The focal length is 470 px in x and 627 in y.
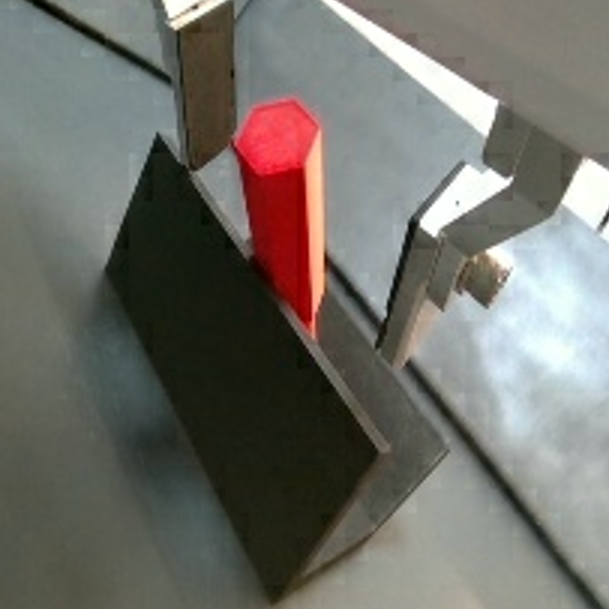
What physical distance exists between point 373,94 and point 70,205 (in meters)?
0.360

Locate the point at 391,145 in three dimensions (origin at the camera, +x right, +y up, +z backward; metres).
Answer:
(0.082, 0.113, -0.459)

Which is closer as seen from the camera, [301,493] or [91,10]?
[301,493]

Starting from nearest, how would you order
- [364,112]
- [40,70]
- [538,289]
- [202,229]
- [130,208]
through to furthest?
[202,229], [130,208], [40,70], [538,289], [364,112]

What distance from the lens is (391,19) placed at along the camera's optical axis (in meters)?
0.077

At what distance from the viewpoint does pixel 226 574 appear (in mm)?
128

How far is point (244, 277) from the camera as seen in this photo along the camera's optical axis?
14.4 cm

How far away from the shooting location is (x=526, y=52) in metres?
0.066

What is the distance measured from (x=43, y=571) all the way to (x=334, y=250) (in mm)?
329

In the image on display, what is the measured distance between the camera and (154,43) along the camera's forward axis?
45.8 cm

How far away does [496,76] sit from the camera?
0.070 meters

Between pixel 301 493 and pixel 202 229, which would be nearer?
pixel 301 493

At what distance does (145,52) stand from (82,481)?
40.9 cm

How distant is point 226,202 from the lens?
1.139 feet

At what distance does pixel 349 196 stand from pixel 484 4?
366 millimetres

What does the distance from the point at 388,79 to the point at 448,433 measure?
296mm

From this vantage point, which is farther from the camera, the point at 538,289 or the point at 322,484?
the point at 538,289

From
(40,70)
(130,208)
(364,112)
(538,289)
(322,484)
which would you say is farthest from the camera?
(364,112)

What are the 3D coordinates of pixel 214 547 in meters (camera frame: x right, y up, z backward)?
(-0.026, -0.052, -0.131)

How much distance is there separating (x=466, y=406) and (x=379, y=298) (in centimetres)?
9.0

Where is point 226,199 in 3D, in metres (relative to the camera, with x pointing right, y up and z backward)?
(-0.059, 0.059, -0.353)

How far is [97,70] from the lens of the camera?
35.8 cm

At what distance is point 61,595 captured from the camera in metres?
0.095
